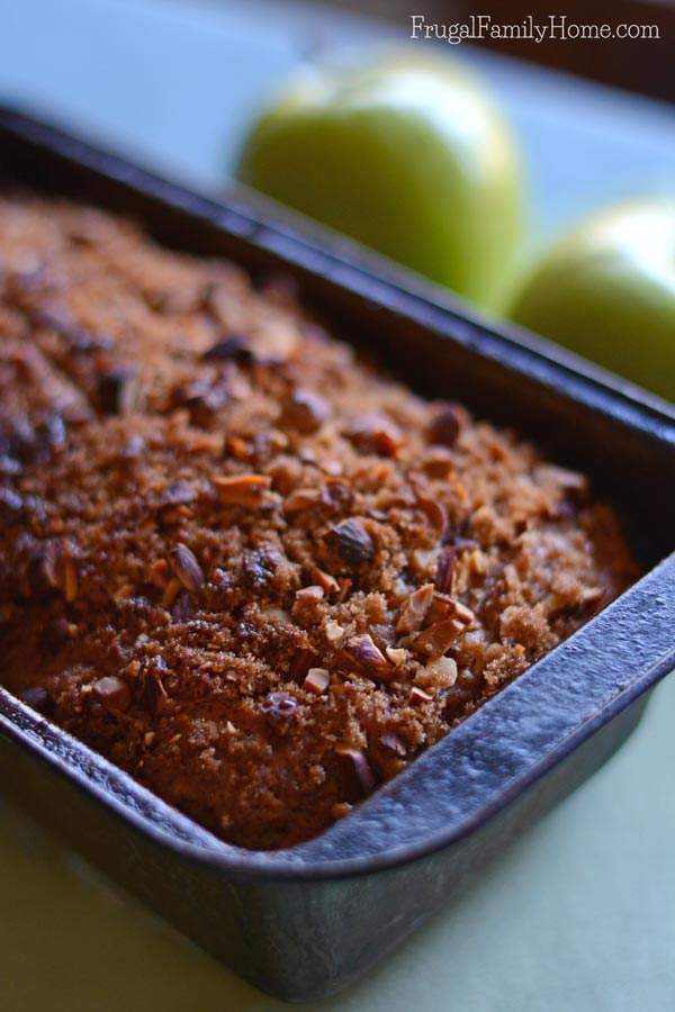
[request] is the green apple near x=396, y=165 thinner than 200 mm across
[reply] Yes.
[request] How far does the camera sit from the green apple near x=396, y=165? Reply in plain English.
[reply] From the viewpoint of this photo, the green apple near x=396, y=165 is 52.1 cm away.
